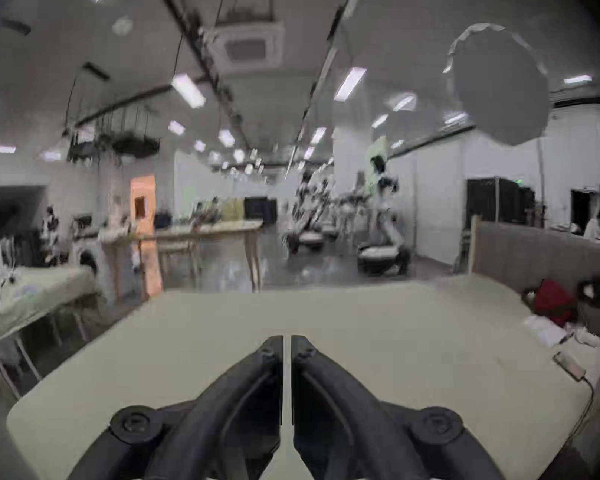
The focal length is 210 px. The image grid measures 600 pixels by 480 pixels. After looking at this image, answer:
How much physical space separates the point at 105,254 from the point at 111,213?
561.8 cm

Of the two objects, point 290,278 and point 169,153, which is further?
point 169,153

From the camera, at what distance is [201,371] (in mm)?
481

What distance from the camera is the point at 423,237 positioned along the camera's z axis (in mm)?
3073

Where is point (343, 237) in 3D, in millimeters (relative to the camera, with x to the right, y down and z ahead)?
(1015, -64, 4913)

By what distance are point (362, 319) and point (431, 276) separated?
2.198 meters

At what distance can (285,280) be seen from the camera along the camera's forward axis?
2.649 m

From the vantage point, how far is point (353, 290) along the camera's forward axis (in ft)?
3.522

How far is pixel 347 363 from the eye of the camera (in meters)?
0.526

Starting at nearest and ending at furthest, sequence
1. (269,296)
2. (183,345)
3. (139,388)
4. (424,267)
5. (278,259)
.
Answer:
1. (139,388)
2. (183,345)
3. (269,296)
4. (424,267)
5. (278,259)

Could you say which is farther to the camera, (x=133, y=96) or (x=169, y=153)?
(x=169, y=153)

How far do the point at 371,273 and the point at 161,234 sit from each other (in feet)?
7.876

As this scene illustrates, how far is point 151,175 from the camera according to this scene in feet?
18.926

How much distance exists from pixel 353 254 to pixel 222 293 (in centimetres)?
300.2

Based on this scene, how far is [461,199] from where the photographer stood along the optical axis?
2270 mm

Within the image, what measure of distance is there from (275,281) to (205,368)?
2.174m

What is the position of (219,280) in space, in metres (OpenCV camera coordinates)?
(-1.117, 0.554, 2.741)

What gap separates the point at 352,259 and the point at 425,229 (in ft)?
4.351

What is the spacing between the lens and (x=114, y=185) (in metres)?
5.214

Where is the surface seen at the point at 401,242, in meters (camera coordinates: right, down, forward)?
(1.349, 0.023, 2.604)

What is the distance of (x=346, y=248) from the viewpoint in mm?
4271

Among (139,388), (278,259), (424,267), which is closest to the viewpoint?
(139,388)
